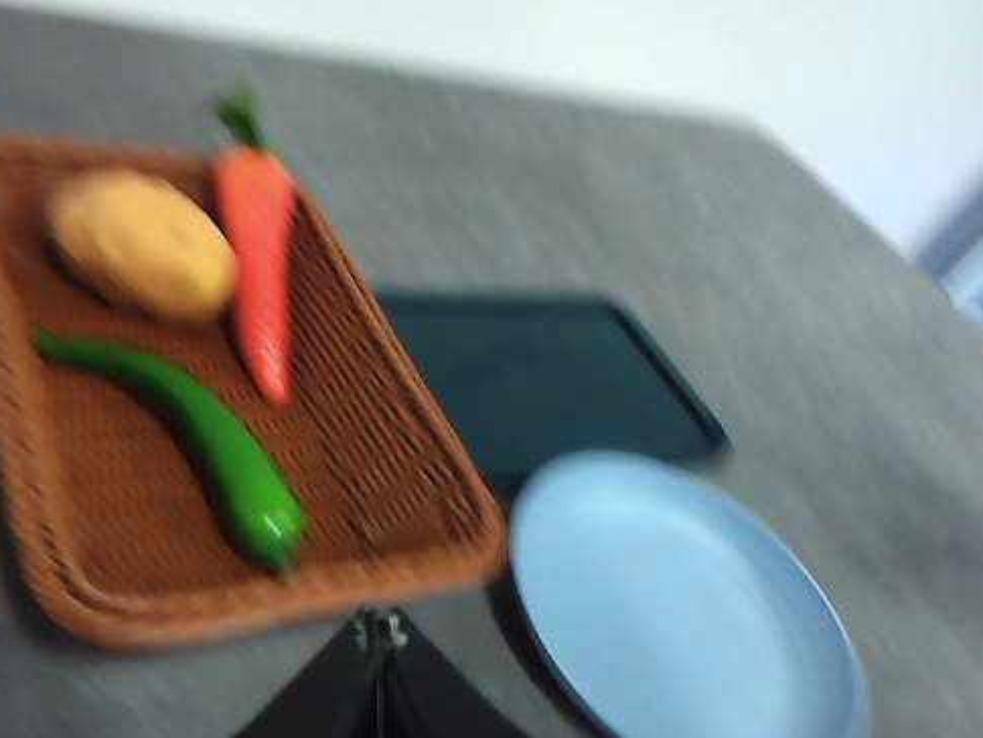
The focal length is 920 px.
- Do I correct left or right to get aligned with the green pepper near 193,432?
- Left
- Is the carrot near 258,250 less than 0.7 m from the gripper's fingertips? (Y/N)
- Y
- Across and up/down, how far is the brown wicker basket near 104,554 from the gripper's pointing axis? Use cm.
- Left: 11.1 cm / down: 9.7 cm
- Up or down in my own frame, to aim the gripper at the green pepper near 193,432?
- Down
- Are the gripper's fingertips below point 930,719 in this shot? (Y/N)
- N
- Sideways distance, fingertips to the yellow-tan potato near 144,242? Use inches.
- Left: 4.4 in
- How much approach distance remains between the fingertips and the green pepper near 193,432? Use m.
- 0.271 m
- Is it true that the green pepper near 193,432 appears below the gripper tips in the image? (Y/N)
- N
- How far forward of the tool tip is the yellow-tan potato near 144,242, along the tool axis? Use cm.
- 32.9 cm
